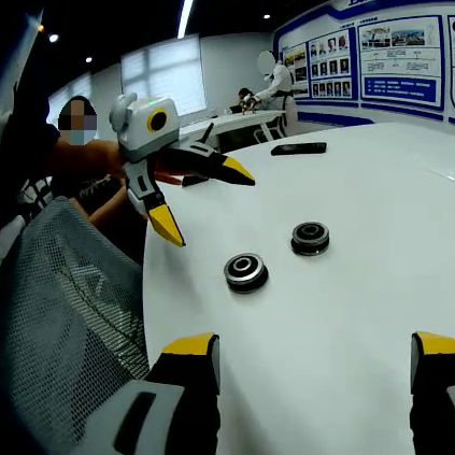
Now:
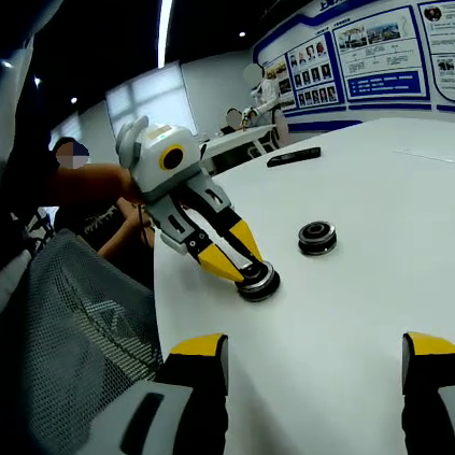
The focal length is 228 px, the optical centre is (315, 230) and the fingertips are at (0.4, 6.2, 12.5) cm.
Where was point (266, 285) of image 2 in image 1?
[255, 279]
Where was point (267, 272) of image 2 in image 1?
[256, 266]
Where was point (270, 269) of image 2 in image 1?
[260, 263]
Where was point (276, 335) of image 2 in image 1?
[264, 331]
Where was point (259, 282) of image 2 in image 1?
[248, 275]
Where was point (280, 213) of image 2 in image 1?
[277, 206]
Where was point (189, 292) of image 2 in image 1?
[177, 276]
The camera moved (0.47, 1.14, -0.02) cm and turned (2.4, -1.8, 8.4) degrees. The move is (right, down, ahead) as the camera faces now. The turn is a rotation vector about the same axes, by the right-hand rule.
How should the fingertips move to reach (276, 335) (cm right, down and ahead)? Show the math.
Same point in image 1: (264, 331)
Lens distortion: too large to triangulate
Estimated depth ≈ 16.9 cm
Right of the camera ≈ -3.1 cm
Down from the camera ≈ 8.5 cm
From the fingertips = (right, down, depth) − fingertips = (-3.1, 8.5, 16.9) − (0.4, 6.2, 12.5) = (-3.5, 2.3, 4.4) cm
Between the fingers? no
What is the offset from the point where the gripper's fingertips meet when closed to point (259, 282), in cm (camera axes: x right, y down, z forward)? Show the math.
Same point in image 1: (248, 275)
Lens distortion: too large to triangulate
Estimated depth ≈ 20.0 cm
Right of the camera ≈ -5.1 cm
Down from the camera ≈ 4.8 cm
From the fingertips = (right, down, depth) − fingertips = (-5.1, 4.8, 20.0) − (0.4, 6.2, 12.5) = (-5.5, -1.4, 7.5) cm
Between the fingers? no
